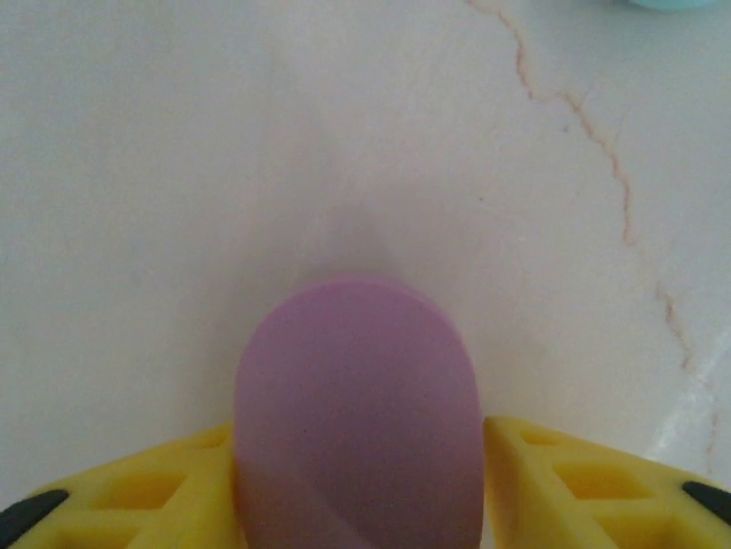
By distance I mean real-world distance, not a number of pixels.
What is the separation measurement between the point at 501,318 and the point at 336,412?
1.63 inches

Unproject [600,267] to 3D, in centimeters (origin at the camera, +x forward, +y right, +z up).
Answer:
(8.8, 4.6, 0.1)

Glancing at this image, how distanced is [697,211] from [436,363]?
0.06 meters

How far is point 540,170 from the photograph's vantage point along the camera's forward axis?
0.09 metres

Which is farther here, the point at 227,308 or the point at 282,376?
the point at 227,308

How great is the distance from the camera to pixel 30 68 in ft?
0.30

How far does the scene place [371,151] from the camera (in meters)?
0.09

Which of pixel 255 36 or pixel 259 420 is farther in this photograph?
pixel 255 36

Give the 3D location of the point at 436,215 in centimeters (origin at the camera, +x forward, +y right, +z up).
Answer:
(9.0, 1.4, 1.1)

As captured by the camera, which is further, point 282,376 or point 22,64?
point 22,64

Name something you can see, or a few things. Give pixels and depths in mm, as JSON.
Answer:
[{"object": "pink case", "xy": [356, 412], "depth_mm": 67}]

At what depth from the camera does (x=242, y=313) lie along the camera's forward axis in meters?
0.09

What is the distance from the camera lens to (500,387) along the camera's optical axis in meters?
0.09

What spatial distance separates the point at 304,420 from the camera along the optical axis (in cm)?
6.7

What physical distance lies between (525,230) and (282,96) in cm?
5.5

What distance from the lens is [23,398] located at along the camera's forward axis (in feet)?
0.33

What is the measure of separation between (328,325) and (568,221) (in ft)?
0.17

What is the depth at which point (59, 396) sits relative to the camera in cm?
9.8
